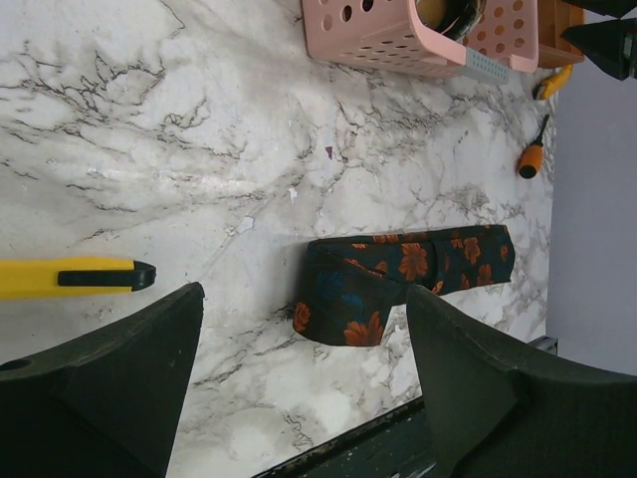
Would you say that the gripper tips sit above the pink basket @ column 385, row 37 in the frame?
no
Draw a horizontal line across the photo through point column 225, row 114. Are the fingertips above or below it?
below
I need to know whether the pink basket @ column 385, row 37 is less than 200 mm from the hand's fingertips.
yes
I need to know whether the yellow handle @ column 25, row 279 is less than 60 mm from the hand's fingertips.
no
